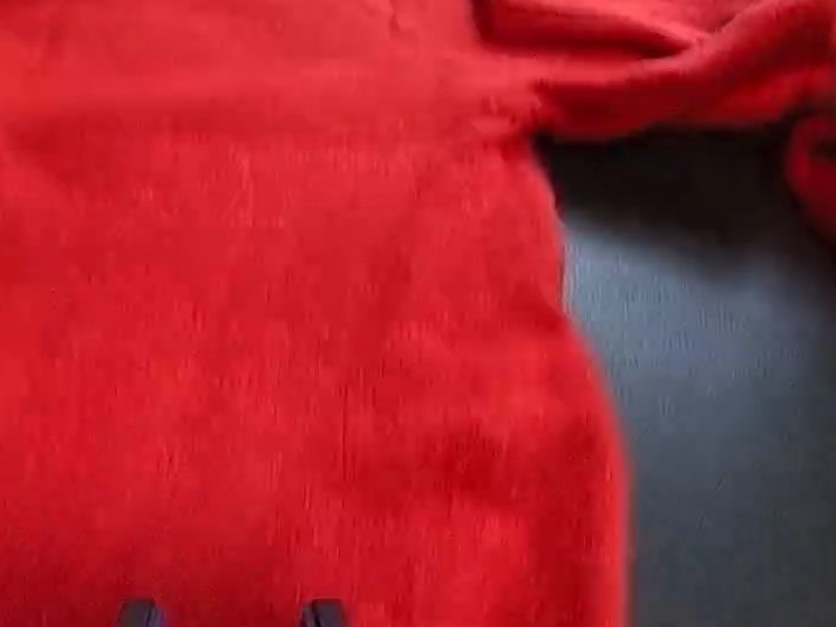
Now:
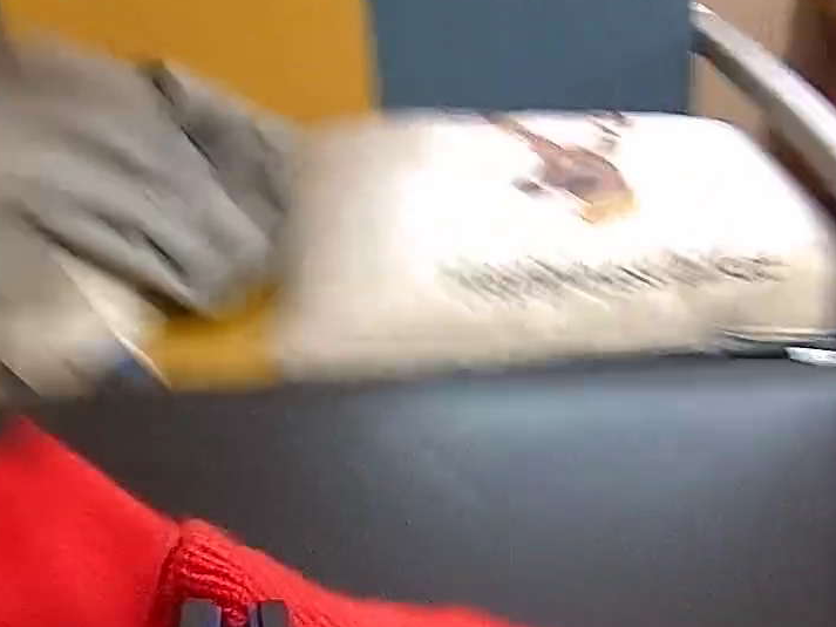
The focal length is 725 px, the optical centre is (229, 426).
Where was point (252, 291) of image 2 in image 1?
out of view
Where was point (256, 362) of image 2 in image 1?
hidden
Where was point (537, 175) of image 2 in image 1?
out of view
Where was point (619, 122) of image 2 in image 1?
out of view
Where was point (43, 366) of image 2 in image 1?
hidden
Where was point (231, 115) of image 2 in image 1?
out of view
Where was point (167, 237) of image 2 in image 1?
out of view
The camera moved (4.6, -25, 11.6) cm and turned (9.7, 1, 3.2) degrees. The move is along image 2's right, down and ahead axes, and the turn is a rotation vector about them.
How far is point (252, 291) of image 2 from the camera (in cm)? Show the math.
In image 1: out of view, so can't triangulate
Depth by eye ≈ 64.0 cm
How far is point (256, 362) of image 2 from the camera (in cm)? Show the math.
In image 1: hidden, so can't triangulate
Depth by eye ≈ 58.8 cm
